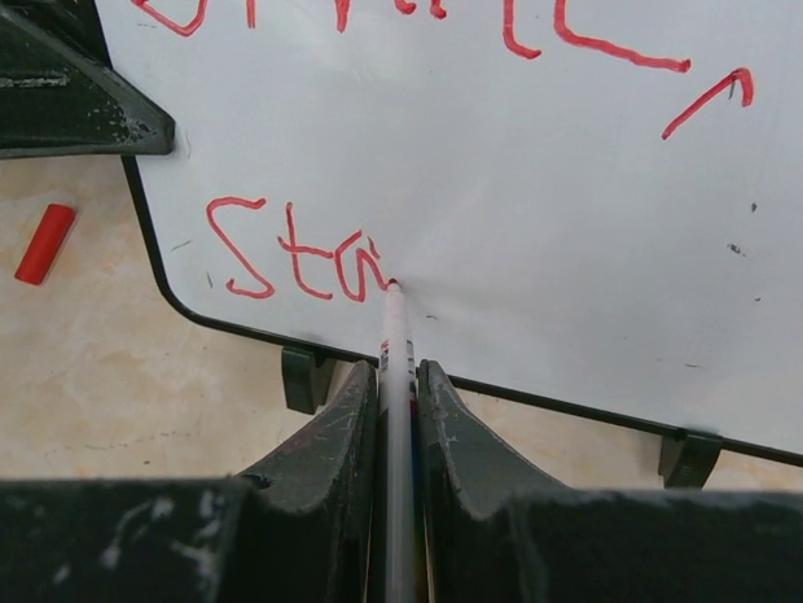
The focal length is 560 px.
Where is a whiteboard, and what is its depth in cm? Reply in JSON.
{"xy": [701, 279], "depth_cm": 17.2}
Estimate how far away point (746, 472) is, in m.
0.23
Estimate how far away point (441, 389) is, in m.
0.12
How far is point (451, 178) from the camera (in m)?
0.17
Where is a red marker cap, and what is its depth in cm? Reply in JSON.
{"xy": [44, 245], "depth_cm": 27.6}
